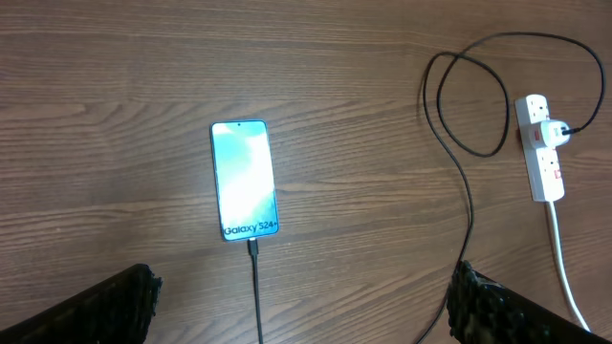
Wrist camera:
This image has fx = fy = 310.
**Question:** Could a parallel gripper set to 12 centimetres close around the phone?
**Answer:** Yep.

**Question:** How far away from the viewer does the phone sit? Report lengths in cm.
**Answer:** 41.5

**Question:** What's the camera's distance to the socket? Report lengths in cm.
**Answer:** 58.2

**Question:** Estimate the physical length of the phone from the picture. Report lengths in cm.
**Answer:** 15.4

